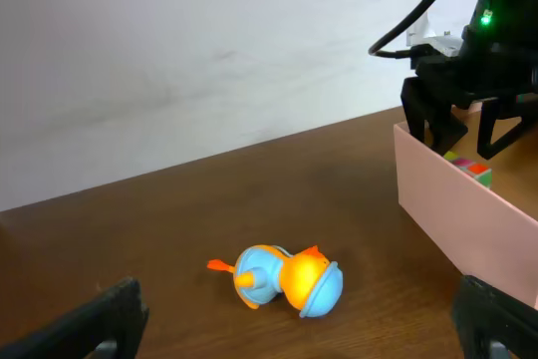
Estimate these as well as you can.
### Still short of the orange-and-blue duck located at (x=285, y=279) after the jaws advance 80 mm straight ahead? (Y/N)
Y.

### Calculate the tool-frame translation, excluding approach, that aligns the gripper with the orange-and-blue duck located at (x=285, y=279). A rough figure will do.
Left 14 mm; down 121 mm.

